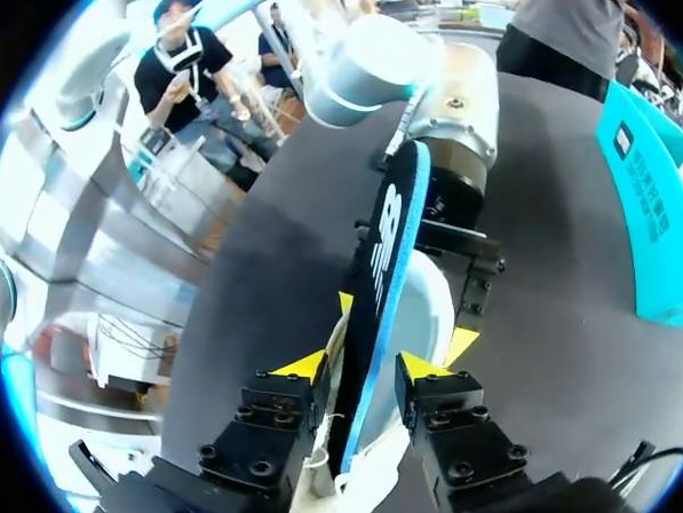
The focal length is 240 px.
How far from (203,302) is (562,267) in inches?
19.98

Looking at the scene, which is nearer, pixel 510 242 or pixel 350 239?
pixel 510 242

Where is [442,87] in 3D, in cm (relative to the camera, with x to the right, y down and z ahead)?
(9.7, -17.3, 18.4)

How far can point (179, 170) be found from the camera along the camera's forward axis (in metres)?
0.836

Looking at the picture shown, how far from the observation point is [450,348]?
16.1 centimetres

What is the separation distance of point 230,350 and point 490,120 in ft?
1.357

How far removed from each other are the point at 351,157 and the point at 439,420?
0.375 m

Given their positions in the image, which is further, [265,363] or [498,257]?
[265,363]

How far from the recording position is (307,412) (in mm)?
76

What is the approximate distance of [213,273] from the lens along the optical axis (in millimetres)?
369

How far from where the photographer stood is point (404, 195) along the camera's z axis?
0.092m

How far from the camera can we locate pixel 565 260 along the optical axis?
0.599 feet

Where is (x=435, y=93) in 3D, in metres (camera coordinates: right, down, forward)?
(0.089, -0.165, 0.187)

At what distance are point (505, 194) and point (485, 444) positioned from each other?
0.292m

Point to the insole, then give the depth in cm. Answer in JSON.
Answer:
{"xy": [381, 269], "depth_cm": 10.3}

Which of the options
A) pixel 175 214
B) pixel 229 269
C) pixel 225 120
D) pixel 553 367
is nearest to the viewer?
pixel 553 367

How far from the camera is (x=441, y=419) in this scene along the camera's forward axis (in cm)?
6.4

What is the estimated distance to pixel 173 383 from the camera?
0.307m
